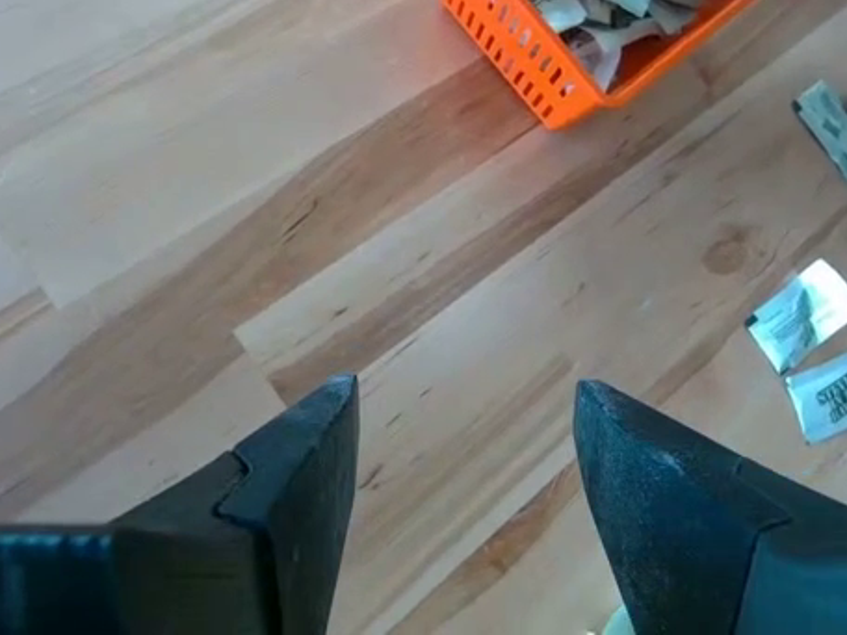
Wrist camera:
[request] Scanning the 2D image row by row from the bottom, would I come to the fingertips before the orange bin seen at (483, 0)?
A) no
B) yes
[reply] B)
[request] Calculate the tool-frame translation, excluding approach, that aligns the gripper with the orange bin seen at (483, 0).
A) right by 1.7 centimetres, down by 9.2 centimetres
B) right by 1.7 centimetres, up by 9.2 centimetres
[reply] B)
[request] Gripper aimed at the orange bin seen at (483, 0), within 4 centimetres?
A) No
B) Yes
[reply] A)
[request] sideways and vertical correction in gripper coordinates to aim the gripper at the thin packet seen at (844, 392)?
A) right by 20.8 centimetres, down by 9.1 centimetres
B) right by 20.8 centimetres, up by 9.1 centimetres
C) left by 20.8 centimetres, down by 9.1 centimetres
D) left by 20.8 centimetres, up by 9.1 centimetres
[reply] A)
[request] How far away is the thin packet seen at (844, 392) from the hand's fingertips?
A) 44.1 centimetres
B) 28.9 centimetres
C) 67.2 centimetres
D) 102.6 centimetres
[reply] B)
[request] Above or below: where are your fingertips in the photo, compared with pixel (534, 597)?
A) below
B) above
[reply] B)
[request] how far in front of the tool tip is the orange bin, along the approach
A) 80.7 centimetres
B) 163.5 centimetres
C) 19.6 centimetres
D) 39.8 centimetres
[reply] C)
